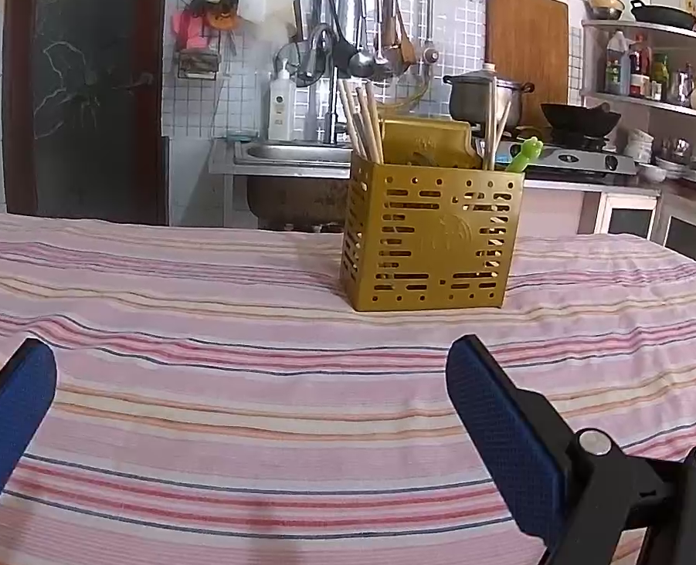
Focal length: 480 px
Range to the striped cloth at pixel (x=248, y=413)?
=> I'd say 0.27 meters.
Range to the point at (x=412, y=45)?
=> I'd say 1.55 meters.
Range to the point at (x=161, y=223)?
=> I'd say 1.65 meters.
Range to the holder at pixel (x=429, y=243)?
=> I'd say 0.42 meters.
